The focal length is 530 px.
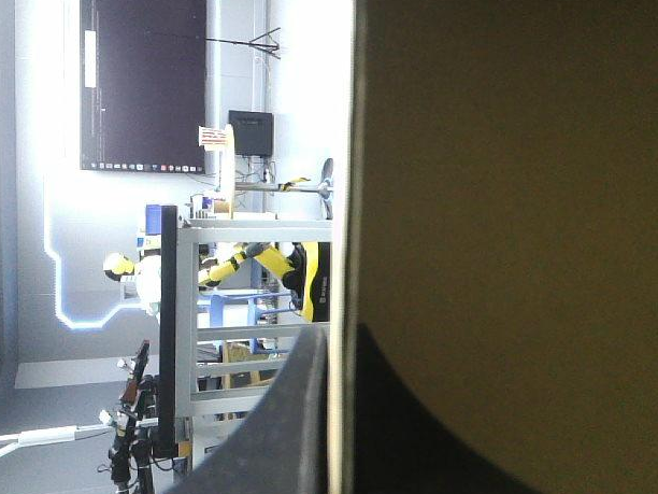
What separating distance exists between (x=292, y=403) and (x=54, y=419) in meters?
5.379

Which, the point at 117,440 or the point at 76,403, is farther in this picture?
the point at 76,403

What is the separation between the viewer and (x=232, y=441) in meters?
0.075

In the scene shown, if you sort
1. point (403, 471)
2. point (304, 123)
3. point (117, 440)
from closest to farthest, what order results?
point (403, 471) < point (117, 440) < point (304, 123)

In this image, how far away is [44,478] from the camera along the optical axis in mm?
3815

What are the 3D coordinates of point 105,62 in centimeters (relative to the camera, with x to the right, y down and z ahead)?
(-209.8, -173.5, 498.0)

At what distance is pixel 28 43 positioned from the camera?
4.849m

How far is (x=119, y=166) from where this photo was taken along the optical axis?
5132 mm

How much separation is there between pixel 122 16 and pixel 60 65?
2.388 feet

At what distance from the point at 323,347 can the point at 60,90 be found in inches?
223.19

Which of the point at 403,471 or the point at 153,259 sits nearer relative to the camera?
the point at 403,471

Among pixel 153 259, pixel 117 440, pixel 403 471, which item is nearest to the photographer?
pixel 403 471

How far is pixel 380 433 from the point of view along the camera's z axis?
76 millimetres

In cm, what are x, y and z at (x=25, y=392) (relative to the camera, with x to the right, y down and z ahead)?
(-282.6, 134.9, 507.1)

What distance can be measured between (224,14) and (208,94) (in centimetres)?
80.7

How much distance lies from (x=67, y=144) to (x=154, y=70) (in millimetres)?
1080

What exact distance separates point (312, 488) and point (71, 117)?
563.6cm

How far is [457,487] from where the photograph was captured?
0.062 m

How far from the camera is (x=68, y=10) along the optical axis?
489.6cm

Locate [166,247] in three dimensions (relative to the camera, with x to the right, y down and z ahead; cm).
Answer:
(-51.7, -0.1, 169.5)

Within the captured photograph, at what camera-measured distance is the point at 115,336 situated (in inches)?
211.29

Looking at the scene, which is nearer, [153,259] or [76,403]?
[153,259]

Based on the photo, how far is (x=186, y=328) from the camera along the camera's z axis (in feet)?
5.795
